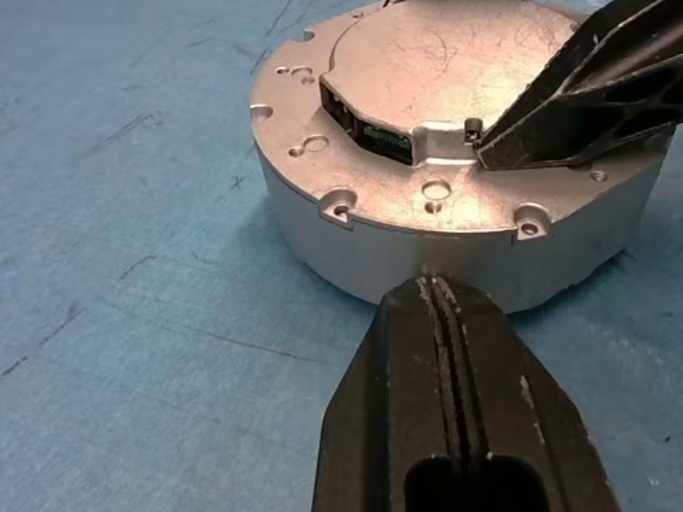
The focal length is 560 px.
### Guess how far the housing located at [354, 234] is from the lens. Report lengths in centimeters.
10.4 cm

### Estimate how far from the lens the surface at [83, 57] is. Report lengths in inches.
8.9 in

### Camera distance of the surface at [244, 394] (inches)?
4.4 in

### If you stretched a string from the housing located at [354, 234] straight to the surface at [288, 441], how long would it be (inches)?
1.6 in

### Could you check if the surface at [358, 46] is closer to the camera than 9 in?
Yes

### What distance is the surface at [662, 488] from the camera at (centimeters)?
8.9 cm

